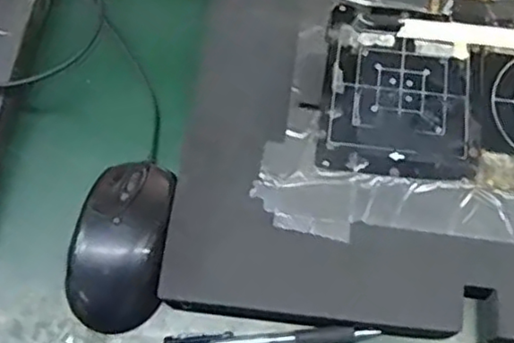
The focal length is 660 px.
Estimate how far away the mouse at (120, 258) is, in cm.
43.0
